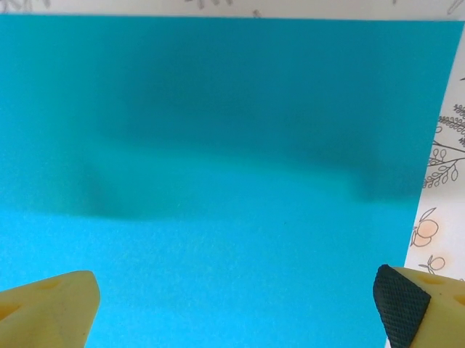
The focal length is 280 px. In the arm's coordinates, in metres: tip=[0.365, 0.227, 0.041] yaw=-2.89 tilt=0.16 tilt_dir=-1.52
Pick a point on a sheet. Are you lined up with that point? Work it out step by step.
Sheet: pixel (218, 181)
Spot straight below the gripper: (234, 238)
Offset right in the image ≈ -0.007 m
Offset up in the image ≈ 0.026 m
Image right, in the arm's axes = (cos(yaw), sin(yaw)) = (cos(-2.89), sin(-2.89)) = (-0.969, -0.249)
Image up, in the arm's axes = (-sin(yaw), cos(yaw)) = (0.249, -0.969)
Move = offset right × image right + offset up × image up = -0.007 × (-0.969, -0.249) + 0.026 × (0.249, -0.969) = (0.013, -0.023) m
Target = tip + move = (0.365, 0.227) + (0.013, -0.023) = (0.378, 0.204) m
Length of the move = √(0.013² + (-0.023)²) = 0.026 m
Lined up (within 0.02 m)? 0.026 ≥ 0.02, so no
